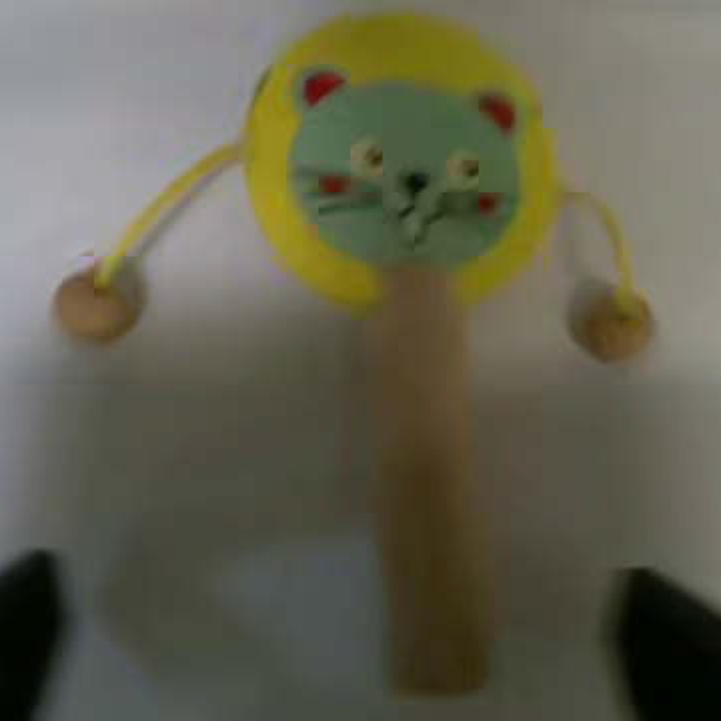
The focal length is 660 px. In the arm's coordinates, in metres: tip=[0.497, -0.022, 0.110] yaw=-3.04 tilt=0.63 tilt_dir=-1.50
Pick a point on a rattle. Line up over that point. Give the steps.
Rattle: at (411, 193)
Spot straight below the gripper: (348, 557)
Error right in the picture ≈ 0.010 m
Error up in the picture ≈ 0.061 m
Picture right, in the arm's axes = (cos(yaw), sin(yaw)) = (cos(-3.04), sin(-3.04)) = (-0.995, -0.101)
Picture up, in the arm's axes = (-sin(yaw), cos(yaw)) = (0.101, -0.995)
Move = error right × picture right + error up × picture up = 0.010 × (-0.995, -0.101) + 0.061 × (0.101, -0.995) = (-0.004, -0.062) m
Goal = tip + move = (0.497, -0.022) + (-0.004, -0.062) = (0.493, -0.084) m
Length of the move = √((-0.004)² + (-0.062)²) = 0.062 m
Already lined up (within 0.02 m)? 0.062 ≥ 0.02, so no
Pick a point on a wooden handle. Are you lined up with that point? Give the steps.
Wooden handle: at (423, 491)
Spot straight below the gripper: (348, 557)
Error right in the picture ≈ 0.012 m
Error up in the picture ≈ 0.012 m
Picture right, in the arm's axes = (cos(yaw), sin(yaw)) = (cos(-3.04), sin(-3.04)) = (-0.995, -0.101)
Picture up, in the arm's axes = (-sin(yaw), cos(yaw)) = (0.101, -0.995)
Move = error right × picture right + error up × picture up = 0.012 × (-0.995, -0.101) + 0.012 × (0.101, -0.995) = (-0.011, -0.013) m
Goal = tip + move = (0.497, -0.022) + (-0.011, -0.013) = (0.486, -0.035) m
Length of the move = √((-0.011)² + (-0.013)²) = 0.017 m
Lined up (within 0.02 m)? 0.017 < 0.02, so yes
